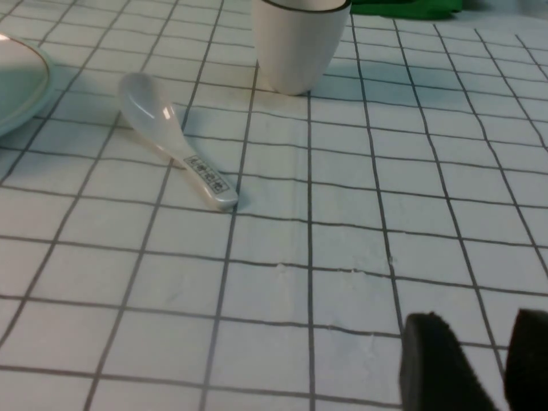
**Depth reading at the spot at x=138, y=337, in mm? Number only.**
253

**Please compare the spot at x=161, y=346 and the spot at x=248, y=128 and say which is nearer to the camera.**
spot at x=161, y=346

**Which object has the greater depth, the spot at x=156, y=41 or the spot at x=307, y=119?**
spot at x=156, y=41

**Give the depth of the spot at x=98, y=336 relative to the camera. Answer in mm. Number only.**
252

